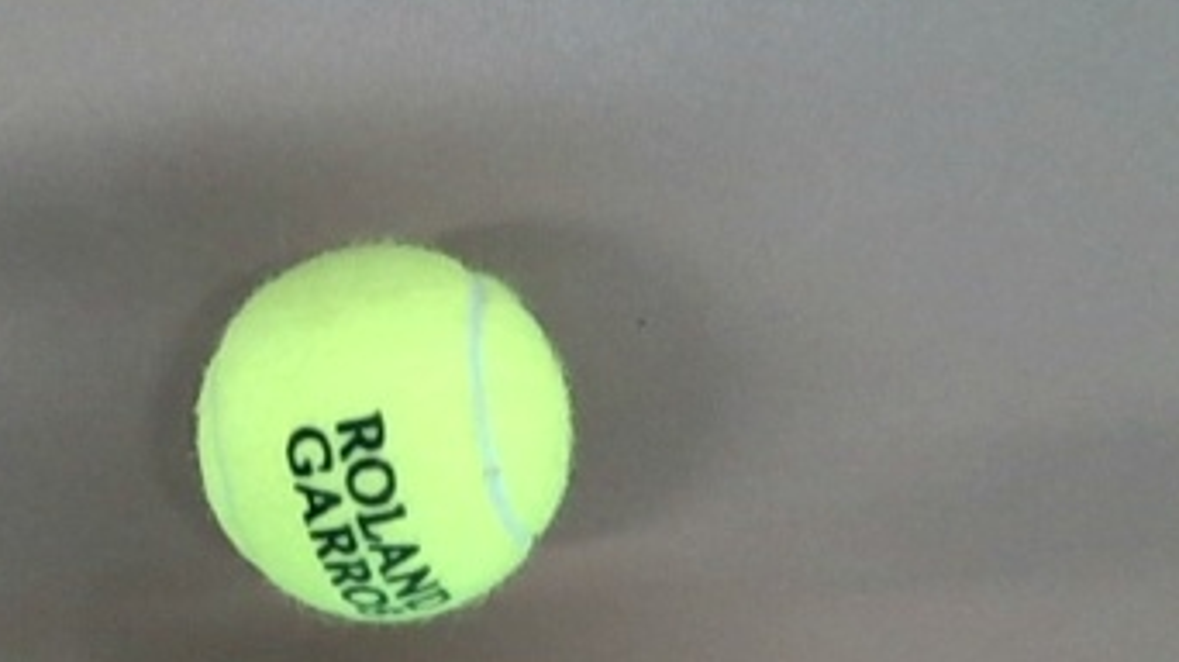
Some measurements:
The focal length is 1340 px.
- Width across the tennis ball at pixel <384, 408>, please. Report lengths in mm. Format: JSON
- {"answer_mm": 67}
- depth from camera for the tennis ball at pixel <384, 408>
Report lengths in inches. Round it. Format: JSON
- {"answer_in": 9}
